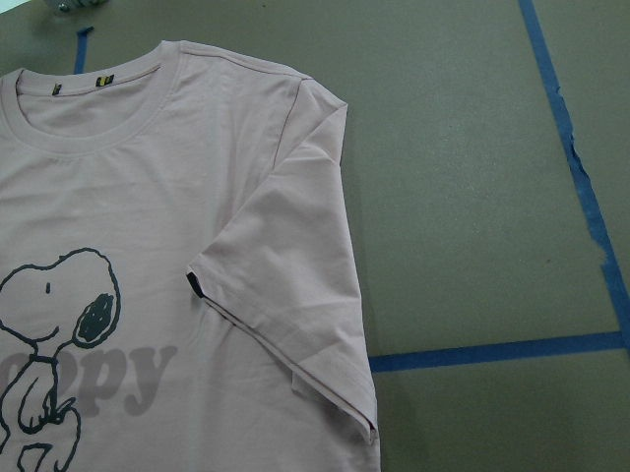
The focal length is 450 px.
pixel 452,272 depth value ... 11.7 inches.
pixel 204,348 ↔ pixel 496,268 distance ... 7.9 inches.
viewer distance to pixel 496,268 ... 11.5 inches.
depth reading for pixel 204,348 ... 12.2 inches.
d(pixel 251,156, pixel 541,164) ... 8.3 inches.
